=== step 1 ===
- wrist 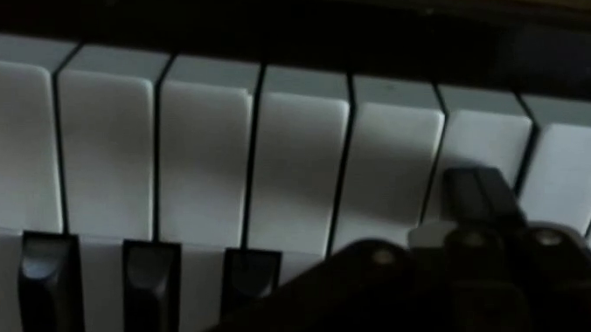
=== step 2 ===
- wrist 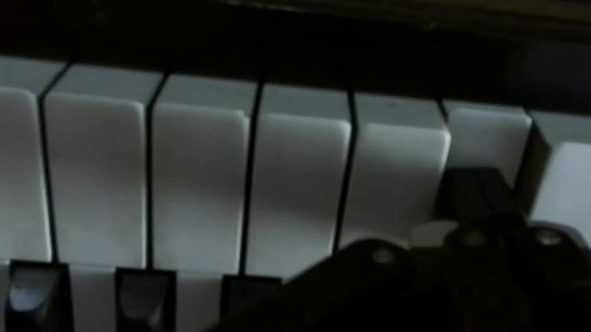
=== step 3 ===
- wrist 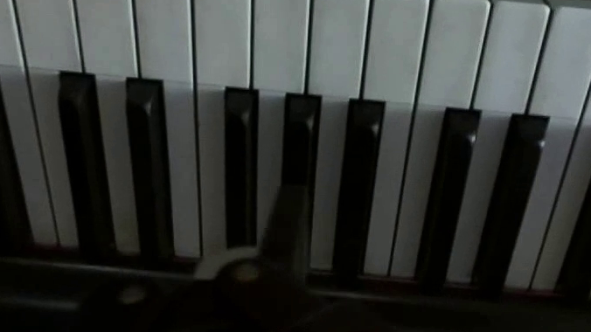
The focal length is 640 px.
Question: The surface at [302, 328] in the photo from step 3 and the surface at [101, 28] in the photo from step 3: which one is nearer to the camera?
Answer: the surface at [302, 328] in the photo from step 3

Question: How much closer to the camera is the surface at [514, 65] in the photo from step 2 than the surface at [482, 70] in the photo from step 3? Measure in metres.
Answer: 0.097 meters

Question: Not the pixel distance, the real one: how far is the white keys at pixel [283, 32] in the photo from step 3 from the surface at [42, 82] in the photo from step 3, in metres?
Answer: 0.106 meters

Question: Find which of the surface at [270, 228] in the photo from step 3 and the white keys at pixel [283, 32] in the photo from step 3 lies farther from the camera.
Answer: the white keys at pixel [283, 32] in the photo from step 3

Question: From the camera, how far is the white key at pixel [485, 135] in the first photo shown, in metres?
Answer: 0.157 meters

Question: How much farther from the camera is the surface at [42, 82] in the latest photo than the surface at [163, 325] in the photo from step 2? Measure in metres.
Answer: 0.111 meters

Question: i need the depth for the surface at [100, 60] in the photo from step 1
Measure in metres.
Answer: 0.158 meters

